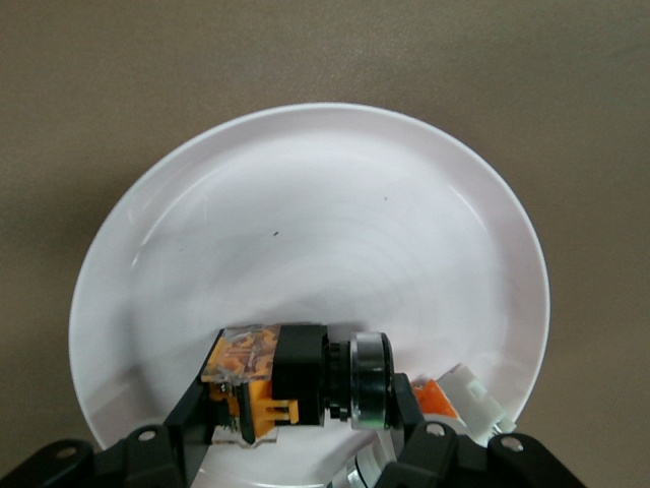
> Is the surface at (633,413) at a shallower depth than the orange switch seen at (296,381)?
no
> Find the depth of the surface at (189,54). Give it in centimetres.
around 13.4 centimetres
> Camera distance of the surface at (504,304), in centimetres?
around 17.0 centimetres
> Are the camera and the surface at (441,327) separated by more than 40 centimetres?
no
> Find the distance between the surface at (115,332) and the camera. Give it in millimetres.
around 147 millimetres
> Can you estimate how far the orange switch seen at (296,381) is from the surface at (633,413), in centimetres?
around 19.5 centimetres
